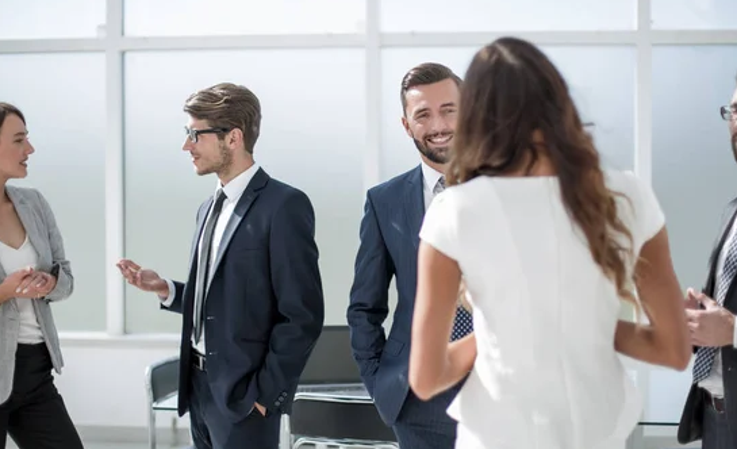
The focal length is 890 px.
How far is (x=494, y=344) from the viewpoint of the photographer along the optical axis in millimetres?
1572

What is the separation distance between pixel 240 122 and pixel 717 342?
1.62m

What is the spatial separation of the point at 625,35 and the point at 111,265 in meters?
3.69

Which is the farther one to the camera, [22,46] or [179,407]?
[22,46]

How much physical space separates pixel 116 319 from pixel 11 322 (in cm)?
283

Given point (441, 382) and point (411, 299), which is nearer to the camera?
point (441, 382)

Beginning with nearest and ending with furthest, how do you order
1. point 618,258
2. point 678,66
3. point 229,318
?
point 618,258 → point 229,318 → point 678,66

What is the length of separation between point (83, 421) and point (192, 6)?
2857 millimetres

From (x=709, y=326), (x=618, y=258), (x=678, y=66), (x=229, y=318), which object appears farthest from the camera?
(x=678, y=66)

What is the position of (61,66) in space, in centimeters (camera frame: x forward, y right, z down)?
(606, -209, -107)

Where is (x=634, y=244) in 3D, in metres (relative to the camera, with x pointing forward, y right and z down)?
(1.55, 0.47, 0.03)

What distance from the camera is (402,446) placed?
7.90 feet

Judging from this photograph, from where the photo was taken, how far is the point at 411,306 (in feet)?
7.84

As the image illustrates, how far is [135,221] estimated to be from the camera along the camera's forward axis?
6.04 metres

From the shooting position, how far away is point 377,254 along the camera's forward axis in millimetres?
2542

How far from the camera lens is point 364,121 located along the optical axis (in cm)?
583

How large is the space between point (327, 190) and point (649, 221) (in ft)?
14.4

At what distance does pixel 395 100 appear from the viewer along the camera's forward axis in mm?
5792

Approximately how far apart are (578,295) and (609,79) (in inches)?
175

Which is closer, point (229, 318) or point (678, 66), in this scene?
point (229, 318)

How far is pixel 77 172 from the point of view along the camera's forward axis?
611 centimetres

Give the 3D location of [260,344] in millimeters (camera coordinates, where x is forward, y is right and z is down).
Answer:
(2859, -348, 385)

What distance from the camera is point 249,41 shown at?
5809 millimetres
